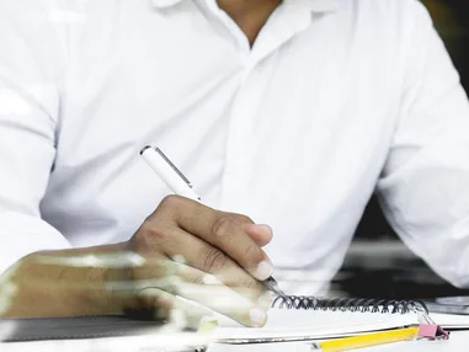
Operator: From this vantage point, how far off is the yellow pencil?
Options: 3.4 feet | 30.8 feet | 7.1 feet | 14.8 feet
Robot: 3.4 feet
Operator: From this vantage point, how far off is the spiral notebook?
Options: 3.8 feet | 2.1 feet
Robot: 3.8 feet
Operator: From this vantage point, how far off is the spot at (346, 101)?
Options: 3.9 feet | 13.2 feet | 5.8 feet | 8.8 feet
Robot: 5.8 feet
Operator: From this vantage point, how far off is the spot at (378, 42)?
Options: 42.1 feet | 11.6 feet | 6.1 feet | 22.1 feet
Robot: 6.1 feet
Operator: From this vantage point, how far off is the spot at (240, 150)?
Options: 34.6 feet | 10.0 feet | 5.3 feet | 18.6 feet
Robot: 5.3 feet
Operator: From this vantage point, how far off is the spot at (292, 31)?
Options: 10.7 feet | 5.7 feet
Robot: 5.7 feet
